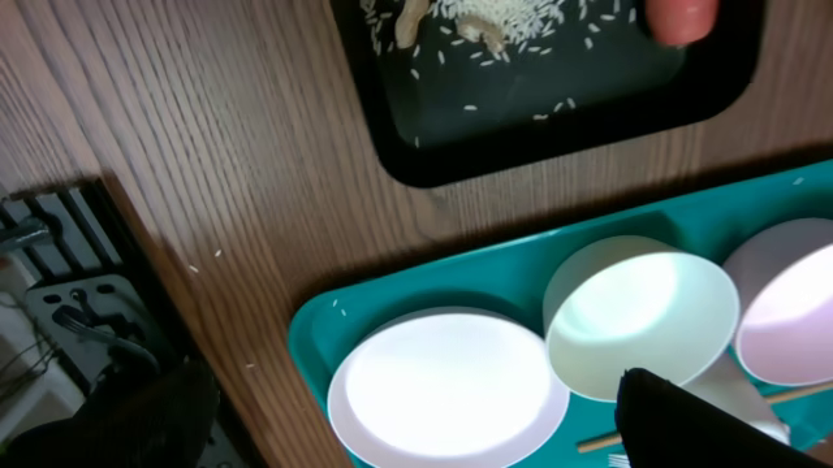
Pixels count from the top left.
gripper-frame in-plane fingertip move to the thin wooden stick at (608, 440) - 7 in to the right and 10 in down
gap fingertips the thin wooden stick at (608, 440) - 15 in
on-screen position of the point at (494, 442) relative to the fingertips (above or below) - below
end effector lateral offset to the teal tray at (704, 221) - 8 in to the right
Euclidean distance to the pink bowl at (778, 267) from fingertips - 10 in
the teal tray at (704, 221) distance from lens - 11 in
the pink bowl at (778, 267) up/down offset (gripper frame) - 2 in down
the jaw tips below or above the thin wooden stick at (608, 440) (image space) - above
